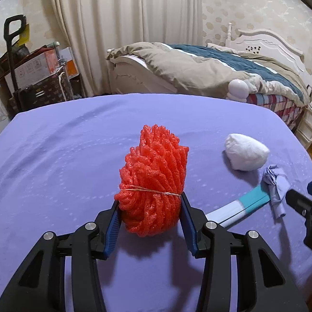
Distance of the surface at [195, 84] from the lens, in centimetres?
~39.1 centimetres.

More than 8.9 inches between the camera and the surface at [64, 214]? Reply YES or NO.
NO.

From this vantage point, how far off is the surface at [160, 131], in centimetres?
~11.2 centimetres.

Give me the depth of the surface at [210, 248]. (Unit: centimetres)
~5.9 centimetres.

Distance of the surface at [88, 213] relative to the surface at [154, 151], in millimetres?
~91 millimetres.

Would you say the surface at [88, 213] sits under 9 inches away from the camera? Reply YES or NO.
YES.

